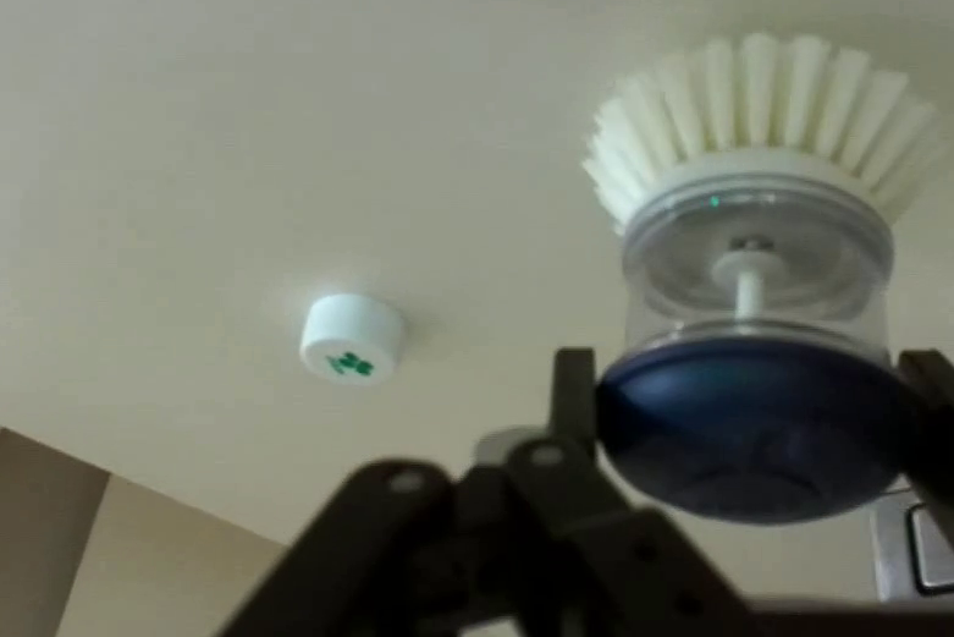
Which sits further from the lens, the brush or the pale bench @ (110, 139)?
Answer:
pale bench
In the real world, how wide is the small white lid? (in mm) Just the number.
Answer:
31
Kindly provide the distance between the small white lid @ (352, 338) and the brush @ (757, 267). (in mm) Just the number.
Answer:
153
